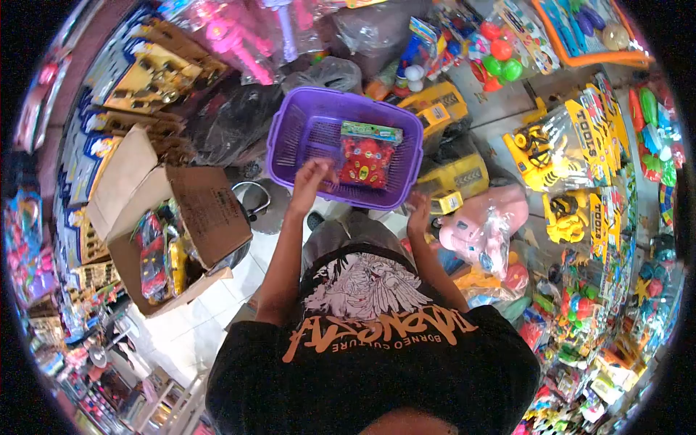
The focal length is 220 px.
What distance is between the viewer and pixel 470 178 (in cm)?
97.9

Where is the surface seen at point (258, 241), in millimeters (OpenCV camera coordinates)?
(-638, 165, 1481)

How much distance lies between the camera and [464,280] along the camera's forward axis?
1010 millimetres

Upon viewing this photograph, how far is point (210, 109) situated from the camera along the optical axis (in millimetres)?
742

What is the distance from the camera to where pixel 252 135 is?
3.071 feet

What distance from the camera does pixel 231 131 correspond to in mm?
845

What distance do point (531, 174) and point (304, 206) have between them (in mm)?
583

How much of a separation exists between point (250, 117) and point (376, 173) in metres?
0.633

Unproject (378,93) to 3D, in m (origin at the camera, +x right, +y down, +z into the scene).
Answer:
(0.149, -0.625, 0.988)

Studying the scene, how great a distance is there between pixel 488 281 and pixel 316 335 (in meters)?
1.056

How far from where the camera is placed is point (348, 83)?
2.302 ft

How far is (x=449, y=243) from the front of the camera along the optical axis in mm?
1020

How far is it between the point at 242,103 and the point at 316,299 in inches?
33.74

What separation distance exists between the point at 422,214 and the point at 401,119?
27.6cm

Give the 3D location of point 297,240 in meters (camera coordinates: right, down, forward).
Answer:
(-0.110, 0.047, 0.468)

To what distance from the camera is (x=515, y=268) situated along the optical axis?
81.5 cm

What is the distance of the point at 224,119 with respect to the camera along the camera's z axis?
0.784m

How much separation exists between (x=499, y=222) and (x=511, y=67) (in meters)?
0.562
